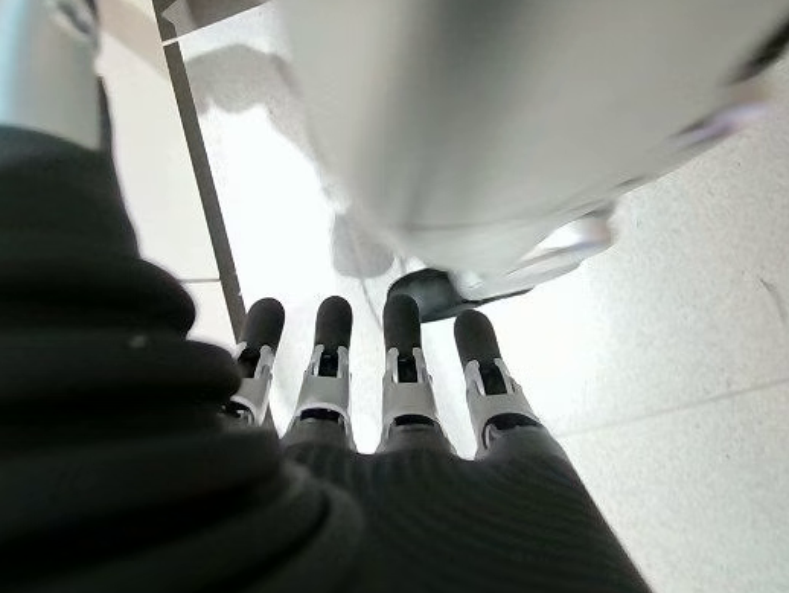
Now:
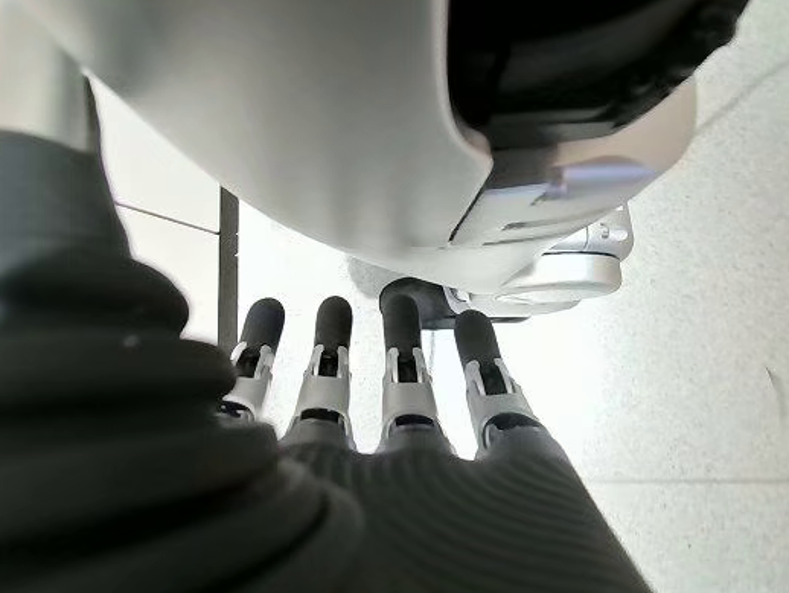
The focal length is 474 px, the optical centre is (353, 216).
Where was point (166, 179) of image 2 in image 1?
[166, 245]
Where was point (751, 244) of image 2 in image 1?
[721, 168]
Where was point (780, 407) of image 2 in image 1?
[779, 311]
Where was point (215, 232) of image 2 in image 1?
[222, 280]
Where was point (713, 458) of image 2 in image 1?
[731, 372]
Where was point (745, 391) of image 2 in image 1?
[745, 304]
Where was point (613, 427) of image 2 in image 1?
[635, 367]
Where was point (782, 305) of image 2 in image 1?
[760, 218]
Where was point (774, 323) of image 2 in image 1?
[757, 236]
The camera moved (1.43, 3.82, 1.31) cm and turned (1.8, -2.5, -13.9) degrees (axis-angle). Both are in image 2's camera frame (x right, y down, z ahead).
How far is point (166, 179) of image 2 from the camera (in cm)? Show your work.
In image 1: (166, 245)
Lens distortion: small
With the camera's turn undone = (166, 245) rotated by (-1.8, 2.5, 13.9) degrees = (186, 217)
Shift in y = 217 − 179 = 38 px
Pixels from centre = 217 − 216 = 1 px
Depth = (focal length × move down − pixels from centre × move ahead) ÷ shift = (474 × 3.82 − 1 × 1.31) ÷ 38 = (1810.68 − 1.31) ÷ 38 = 1809.37 ÷ 38 = 47.6 cm
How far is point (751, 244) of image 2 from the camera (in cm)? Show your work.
In image 1: (721, 168)
Lens distortion: too large to triangulate
Estimated depth ≈ 54.6 cm
